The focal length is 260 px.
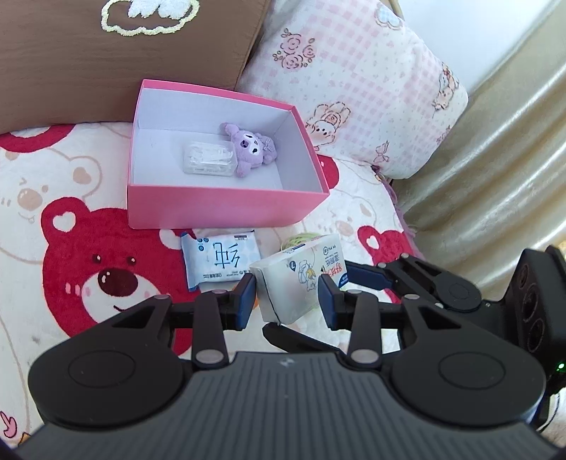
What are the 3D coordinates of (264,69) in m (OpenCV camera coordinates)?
(-0.039, -0.279, 0.440)

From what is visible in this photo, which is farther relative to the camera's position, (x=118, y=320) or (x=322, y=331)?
(x=322, y=331)

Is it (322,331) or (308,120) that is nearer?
(322,331)

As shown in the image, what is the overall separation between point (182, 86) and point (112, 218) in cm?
23.1

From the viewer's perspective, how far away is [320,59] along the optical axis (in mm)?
427

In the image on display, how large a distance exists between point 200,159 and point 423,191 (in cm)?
83.9

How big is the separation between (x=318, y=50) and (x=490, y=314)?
473 millimetres

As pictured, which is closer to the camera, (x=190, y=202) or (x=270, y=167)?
(x=190, y=202)

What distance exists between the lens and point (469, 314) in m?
0.146

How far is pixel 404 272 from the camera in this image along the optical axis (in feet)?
0.651

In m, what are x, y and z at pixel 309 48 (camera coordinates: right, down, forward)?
(0.045, -0.308, 0.407)

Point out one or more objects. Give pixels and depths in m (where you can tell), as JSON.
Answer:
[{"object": "tissue pack", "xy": [219, 258], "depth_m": 0.363}, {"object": "plush", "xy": [249, 147], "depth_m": 0.468}, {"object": "wet-wipe pack", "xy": [297, 283], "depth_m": 0.157}, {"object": "clear case", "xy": [209, 157]}, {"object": "bed", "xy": [70, 212], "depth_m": 0.286}, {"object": "pink box", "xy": [226, 209], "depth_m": 0.353}]

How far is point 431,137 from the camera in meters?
0.675

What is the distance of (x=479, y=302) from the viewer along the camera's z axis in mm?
150

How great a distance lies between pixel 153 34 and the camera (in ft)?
0.936

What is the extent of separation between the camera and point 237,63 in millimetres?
397

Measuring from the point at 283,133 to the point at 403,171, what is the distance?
0.454 meters

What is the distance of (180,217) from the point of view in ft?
1.109
